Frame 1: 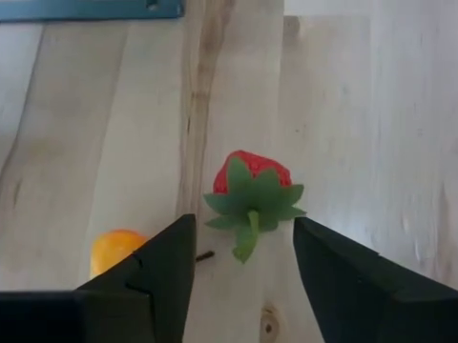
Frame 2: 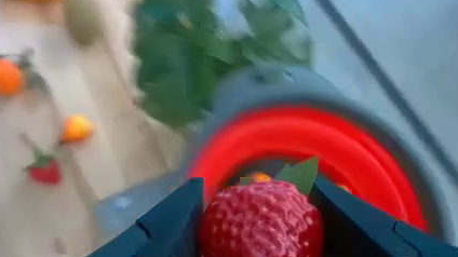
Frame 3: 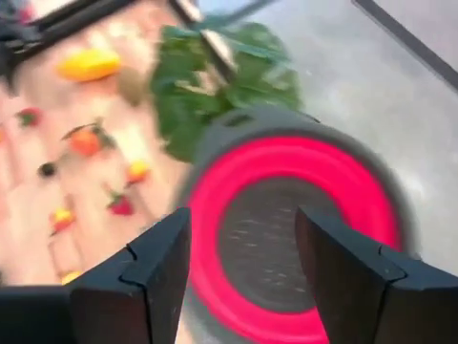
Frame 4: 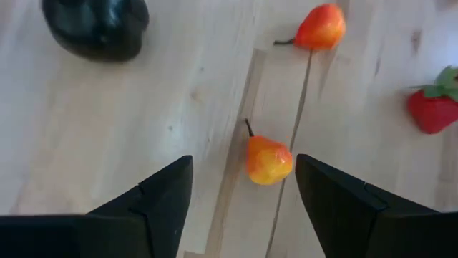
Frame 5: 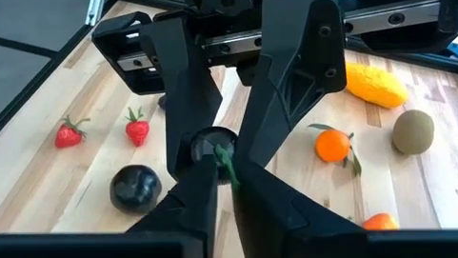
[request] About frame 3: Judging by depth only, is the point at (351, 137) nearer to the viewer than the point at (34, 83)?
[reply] Yes.
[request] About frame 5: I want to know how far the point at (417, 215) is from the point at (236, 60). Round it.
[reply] It comes to 37 centimeters.
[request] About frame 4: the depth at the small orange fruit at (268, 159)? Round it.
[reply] Estimated at 15 centimeters.
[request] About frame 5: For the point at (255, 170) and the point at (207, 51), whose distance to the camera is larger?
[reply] The point at (207, 51).
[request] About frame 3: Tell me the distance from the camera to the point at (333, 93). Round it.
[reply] It's roughly 158 centimeters from the lens.
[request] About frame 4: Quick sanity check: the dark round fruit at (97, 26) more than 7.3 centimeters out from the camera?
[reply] Yes.
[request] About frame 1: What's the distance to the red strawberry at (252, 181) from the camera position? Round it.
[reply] Roughly 11 centimeters from the viewpoint.
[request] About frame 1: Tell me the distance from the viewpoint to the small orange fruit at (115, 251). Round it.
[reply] Around 12 centimeters.
